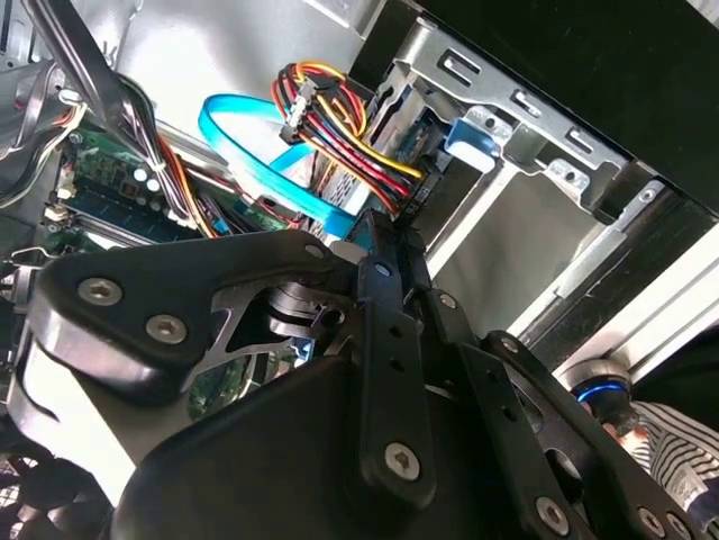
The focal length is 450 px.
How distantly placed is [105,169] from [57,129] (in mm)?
34

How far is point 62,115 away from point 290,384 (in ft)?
0.83

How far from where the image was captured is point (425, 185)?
152mm

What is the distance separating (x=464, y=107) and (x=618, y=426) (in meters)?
0.39

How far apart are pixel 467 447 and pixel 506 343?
0.04m

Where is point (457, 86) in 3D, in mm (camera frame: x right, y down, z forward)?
(29, -52, 127)

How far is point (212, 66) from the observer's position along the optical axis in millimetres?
277

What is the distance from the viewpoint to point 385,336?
8.8 centimetres

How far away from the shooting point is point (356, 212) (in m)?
0.17

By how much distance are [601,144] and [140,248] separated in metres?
0.13

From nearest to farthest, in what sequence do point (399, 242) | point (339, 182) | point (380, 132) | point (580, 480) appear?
point (580, 480), point (399, 242), point (380, 132), point (339, 182)

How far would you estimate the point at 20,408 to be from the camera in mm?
77

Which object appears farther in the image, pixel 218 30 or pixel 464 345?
pixel 218 30

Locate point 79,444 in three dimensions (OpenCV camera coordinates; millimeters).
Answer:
(-44, 28, 69)

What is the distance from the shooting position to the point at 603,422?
0.41m

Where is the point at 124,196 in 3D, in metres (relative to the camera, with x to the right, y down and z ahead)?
(-0.155, -0.047, 0.294)

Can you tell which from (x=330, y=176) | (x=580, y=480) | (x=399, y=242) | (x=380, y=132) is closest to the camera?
(x=580, y=480)

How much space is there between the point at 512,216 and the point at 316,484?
219 millimetres

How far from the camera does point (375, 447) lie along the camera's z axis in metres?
0.06

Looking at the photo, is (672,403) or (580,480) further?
(672,403)

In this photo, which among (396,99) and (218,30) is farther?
(218,30)

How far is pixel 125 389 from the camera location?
0.221ft

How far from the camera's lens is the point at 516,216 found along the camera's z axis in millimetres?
247
